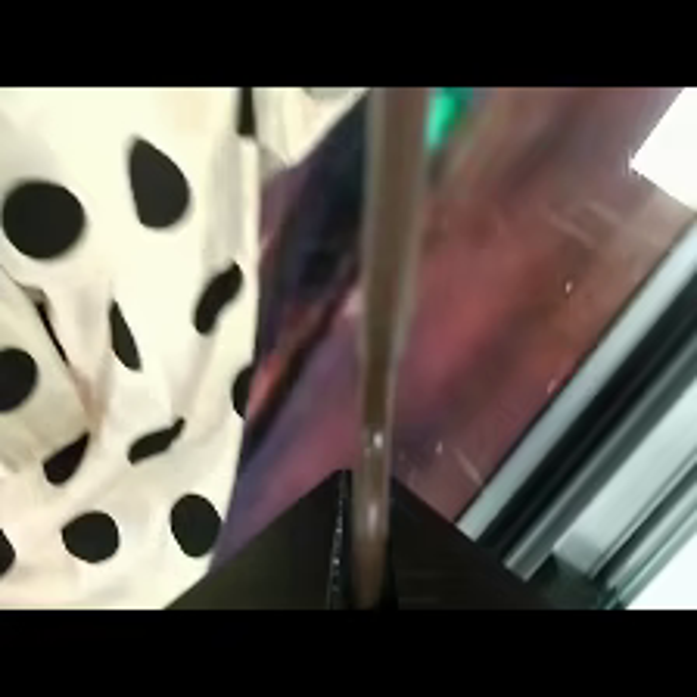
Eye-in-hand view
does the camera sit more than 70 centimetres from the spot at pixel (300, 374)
No.
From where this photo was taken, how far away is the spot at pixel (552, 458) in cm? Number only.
32.6
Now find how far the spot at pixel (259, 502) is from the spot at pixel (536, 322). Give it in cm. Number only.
14.5
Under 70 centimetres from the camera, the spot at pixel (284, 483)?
Yes.
